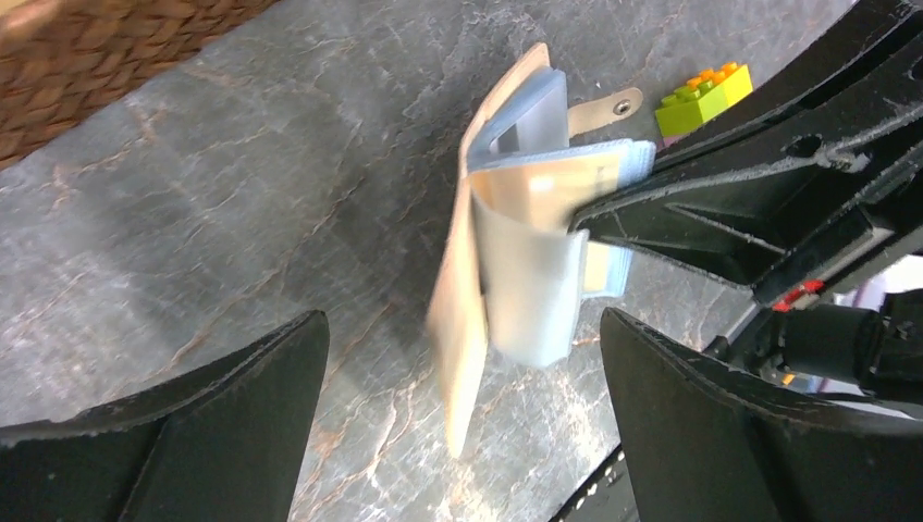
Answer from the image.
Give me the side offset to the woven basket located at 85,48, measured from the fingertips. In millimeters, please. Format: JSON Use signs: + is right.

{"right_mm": -90}

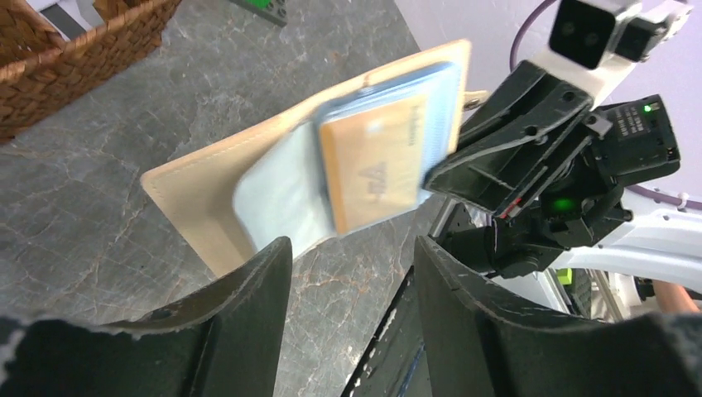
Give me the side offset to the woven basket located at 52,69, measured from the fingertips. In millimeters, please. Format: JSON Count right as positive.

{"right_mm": -138}

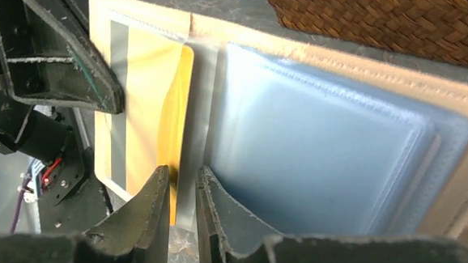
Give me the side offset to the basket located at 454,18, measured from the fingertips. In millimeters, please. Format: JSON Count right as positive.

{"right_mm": 154}

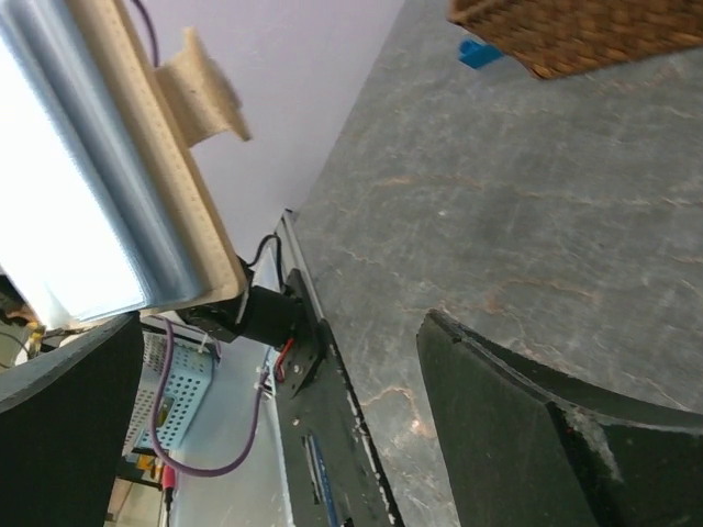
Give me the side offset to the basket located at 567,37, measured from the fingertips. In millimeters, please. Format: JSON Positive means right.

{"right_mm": 154}

